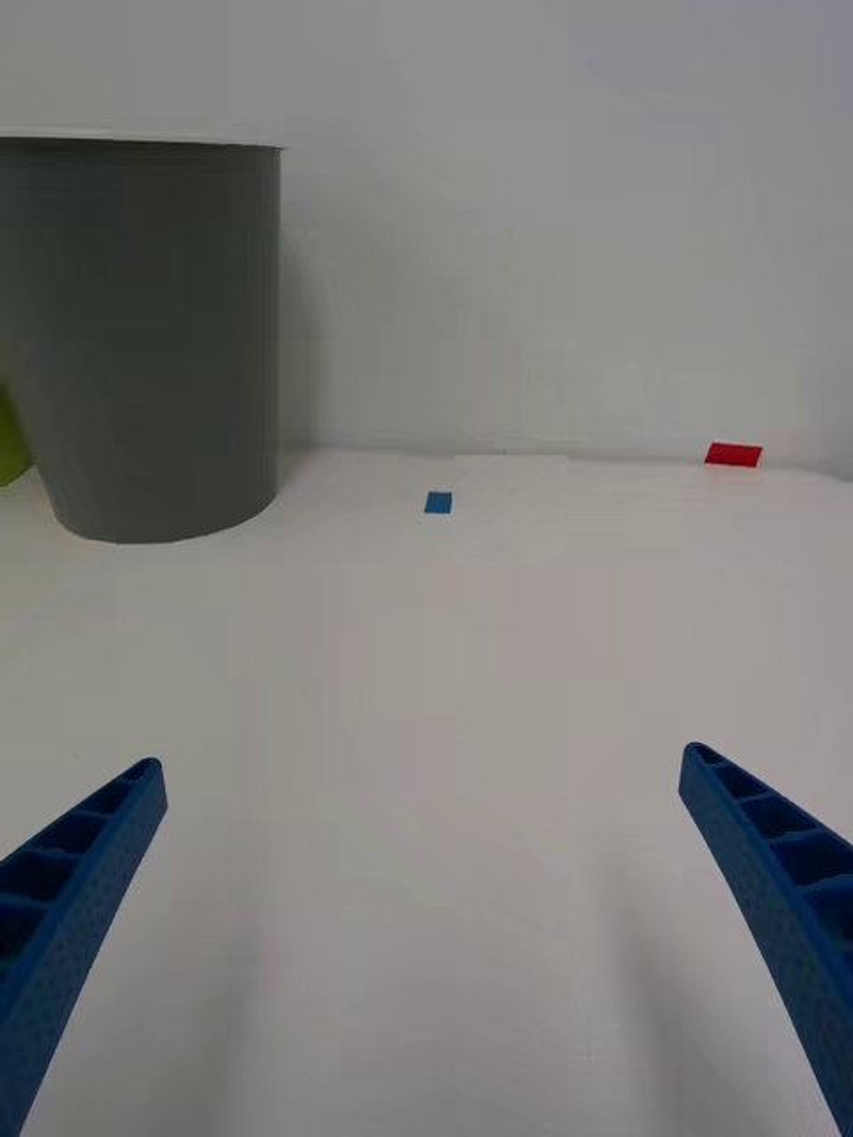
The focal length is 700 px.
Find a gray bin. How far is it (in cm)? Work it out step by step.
Pixel: (153, 338)
Endpoints: (140, 143), (140, 542)
Apparent span = 542 - 143 = 399 px
True span ≈ 22.5 cm
Distance = focal length · true span / apparent span = 700 · 22.5 / 399 = 39.5 cm
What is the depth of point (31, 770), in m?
0.279
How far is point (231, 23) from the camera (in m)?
0.451
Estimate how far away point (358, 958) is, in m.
0.214
